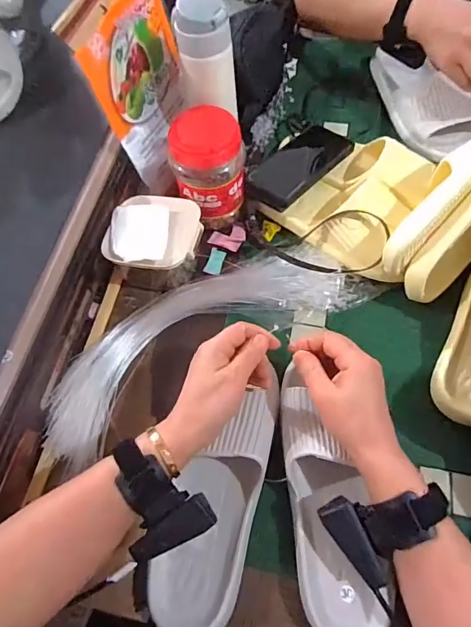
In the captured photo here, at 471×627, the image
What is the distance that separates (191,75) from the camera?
509 millimetres

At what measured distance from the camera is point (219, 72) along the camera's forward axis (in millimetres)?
517

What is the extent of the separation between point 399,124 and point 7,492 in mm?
707

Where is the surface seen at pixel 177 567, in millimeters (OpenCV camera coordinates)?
(-53, 232, 388)

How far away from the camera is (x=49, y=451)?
45.7 centimetres

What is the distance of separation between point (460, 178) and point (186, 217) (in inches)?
12.48

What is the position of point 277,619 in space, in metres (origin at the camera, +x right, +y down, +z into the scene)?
(0.038, 0.275, 0.382)

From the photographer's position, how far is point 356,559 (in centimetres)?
35.8

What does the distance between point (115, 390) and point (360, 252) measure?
340 mm

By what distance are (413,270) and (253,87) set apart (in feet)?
1.209

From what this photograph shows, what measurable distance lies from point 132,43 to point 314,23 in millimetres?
378

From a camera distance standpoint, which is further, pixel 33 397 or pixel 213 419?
pixel 33 397

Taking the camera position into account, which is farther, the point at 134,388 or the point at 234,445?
the point at 134,388

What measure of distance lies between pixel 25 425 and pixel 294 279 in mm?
329

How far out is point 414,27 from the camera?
1.917 ft

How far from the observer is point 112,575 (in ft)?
1.163

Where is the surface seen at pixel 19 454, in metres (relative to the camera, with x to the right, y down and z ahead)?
(-0.215, 0.141, 0.425)

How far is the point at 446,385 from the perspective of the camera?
457 mm

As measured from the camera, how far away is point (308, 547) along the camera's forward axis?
38.7cm

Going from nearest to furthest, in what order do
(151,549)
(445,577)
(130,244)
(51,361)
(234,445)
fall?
(445,577) < (151,549) < (234,445) < (51,361) < (130,244)

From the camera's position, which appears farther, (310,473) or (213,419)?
(310,473)

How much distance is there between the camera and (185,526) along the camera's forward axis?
0.356 meters

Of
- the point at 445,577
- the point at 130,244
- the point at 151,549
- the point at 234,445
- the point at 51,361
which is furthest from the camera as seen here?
the point at 130,244
